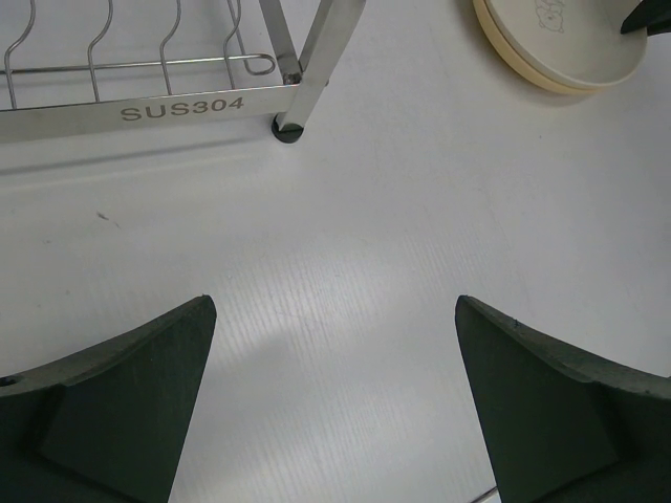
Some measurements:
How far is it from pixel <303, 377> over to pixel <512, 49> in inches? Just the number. 13.2
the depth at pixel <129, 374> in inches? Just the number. 3.6
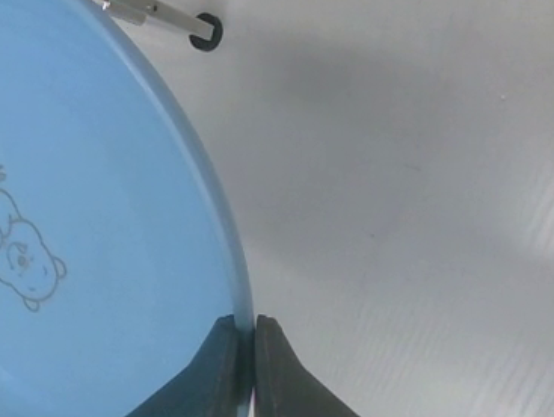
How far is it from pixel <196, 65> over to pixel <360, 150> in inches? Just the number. 5.4
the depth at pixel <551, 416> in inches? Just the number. 11.2
